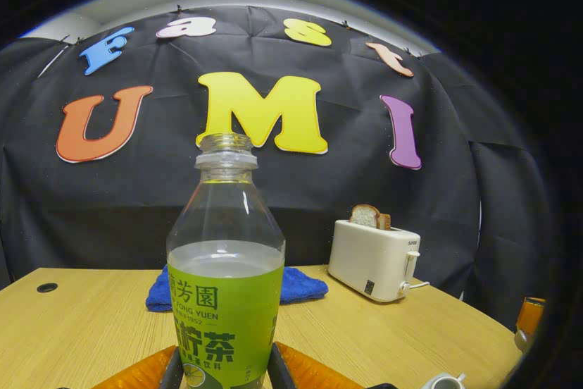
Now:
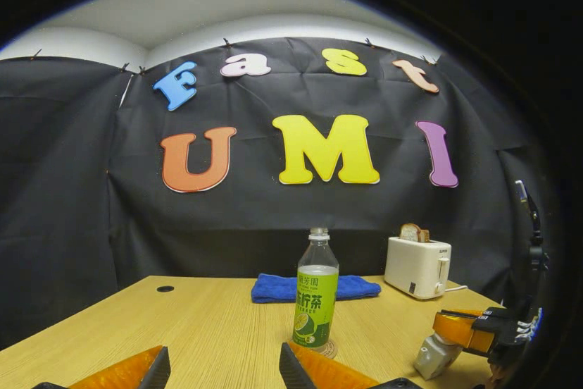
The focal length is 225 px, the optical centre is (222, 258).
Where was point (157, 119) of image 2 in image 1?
[69, 85]
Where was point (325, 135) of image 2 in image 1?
[263, 95]
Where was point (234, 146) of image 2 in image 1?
[146, 105]
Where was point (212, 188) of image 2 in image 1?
[109, 155]
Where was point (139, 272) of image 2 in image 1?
[31, 263]
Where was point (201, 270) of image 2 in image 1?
[95, 260]
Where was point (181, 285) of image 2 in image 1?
[67, 282]
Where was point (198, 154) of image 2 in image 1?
[101, 117]
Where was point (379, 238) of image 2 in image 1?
[322, 220]
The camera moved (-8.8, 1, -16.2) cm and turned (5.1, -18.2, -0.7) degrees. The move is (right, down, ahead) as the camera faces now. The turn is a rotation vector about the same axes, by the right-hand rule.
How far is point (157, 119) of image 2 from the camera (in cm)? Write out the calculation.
Same point in image 1: (69, 85)
Lens distortion: too large to triangulate
Depth by eye: about 76.9 cm
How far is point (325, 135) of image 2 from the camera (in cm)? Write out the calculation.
Same point in image 1: (263, 95)
Lens distortion: too large to triangulate
Depth by eye: about 59.7 cm
